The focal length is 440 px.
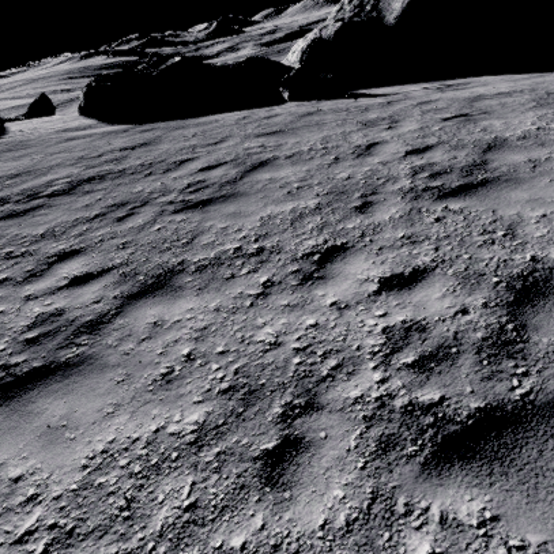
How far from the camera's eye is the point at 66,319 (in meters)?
5.12

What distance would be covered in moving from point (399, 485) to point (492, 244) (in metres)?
3.11

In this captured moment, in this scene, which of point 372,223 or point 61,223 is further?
point 61,223

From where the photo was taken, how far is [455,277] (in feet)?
14.3

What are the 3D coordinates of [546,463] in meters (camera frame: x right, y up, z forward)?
(1.63, -1.13, 2.58)

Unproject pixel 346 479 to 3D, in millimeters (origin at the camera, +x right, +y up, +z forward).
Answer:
(447, -1305, 2742)

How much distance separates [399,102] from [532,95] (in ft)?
9.95

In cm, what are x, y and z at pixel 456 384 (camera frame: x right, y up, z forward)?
(134, -81, 321)

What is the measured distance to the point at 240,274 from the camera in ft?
17.2

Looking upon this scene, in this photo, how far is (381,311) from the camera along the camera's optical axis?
4131 mm

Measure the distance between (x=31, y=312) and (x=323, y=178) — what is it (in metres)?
4.79

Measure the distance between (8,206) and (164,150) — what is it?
12.3 feet

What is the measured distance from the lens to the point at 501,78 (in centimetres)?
1413

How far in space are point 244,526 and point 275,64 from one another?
2231 centimetres

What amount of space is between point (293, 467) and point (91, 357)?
99.4 inches

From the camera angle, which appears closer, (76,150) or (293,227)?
(293,227)

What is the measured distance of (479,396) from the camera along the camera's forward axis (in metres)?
3.08

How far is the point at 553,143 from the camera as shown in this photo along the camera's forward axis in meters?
6.89

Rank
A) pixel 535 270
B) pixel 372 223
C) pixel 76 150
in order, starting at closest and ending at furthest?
1. pixel 535 270
2. pixel 372 223
3. pixel 76 150

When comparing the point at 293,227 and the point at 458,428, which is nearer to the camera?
the point at 458,428

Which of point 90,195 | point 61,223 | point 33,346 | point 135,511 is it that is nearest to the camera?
point 135,511

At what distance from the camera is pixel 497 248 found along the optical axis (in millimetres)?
4665

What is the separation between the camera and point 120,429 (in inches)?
137
